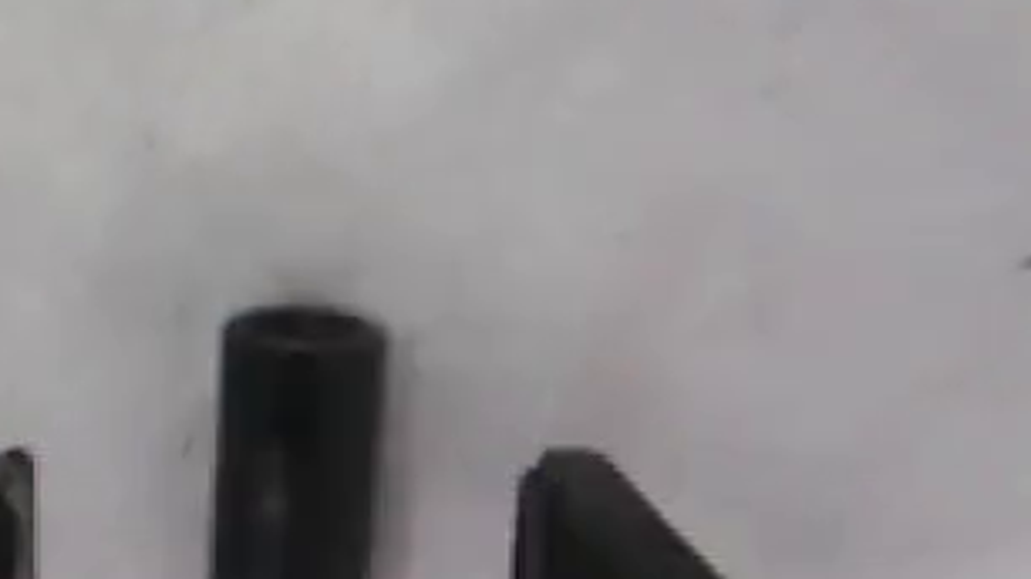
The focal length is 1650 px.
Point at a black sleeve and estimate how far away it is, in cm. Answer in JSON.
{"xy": [298, 479], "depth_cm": 19.7}
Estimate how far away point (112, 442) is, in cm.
21.4
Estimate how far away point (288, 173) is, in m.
0.212
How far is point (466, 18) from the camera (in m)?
0.210
